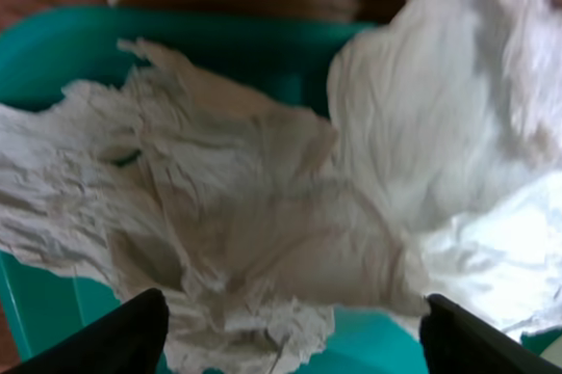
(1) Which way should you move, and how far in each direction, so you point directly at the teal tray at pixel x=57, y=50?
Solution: left 59 mm, then up 66 mm
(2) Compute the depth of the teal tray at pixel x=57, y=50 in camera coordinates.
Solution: 85 mm
